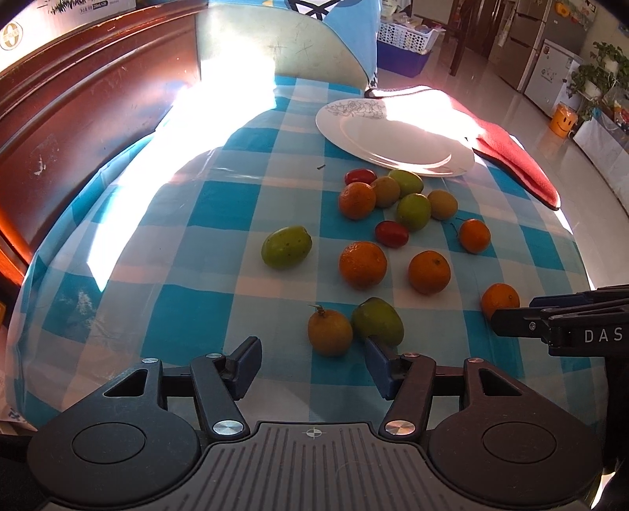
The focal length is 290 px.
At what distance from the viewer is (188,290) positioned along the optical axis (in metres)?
0.20

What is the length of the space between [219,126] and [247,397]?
1.064 ft

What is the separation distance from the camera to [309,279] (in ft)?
0.70

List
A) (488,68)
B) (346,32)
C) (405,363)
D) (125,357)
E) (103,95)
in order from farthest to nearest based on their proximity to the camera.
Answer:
(488,68) → (346,32) → (103,95) → (125,357) → (405,363)

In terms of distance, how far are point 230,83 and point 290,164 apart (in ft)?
0.98

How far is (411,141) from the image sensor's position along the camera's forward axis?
0.34 metres

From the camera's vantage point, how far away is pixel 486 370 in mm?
82

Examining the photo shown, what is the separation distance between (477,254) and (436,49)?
10.793 ft

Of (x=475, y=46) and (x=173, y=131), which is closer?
(x=173, y=131)

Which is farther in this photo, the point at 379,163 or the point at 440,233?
the point at 379,163

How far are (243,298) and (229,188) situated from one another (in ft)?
0.39

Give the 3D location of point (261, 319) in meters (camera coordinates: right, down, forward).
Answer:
(-0.036, 0.032, 0.193)

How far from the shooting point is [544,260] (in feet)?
0.83

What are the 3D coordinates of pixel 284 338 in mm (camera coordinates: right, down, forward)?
(-20, 43, 186)

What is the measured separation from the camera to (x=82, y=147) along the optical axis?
211 millimetres

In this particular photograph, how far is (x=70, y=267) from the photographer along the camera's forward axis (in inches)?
7.76

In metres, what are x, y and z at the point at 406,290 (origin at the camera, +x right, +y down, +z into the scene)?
(0.068, 0.014, 0.213)

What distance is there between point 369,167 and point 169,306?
0.773ft

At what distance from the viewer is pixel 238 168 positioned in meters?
0.28

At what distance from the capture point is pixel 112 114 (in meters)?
0.24

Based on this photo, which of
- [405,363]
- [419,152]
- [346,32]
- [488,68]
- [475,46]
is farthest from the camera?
[475,46]

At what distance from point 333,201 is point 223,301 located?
134 millimetres

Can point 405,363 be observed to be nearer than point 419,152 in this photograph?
Yes
